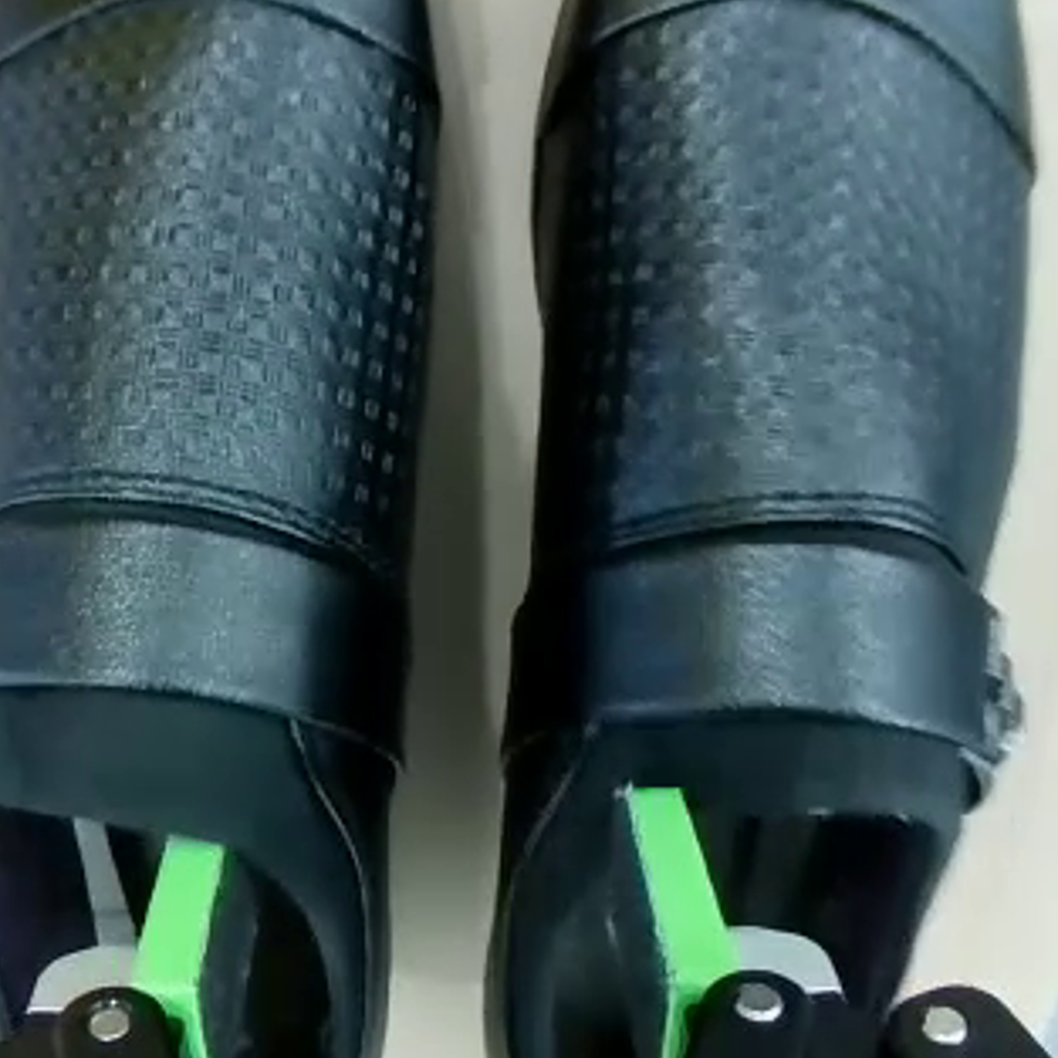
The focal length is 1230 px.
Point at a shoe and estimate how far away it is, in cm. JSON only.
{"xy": [789, 126], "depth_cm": 16.3}
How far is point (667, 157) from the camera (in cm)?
16.8
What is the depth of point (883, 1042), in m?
0.09
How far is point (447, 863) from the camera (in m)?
0.27
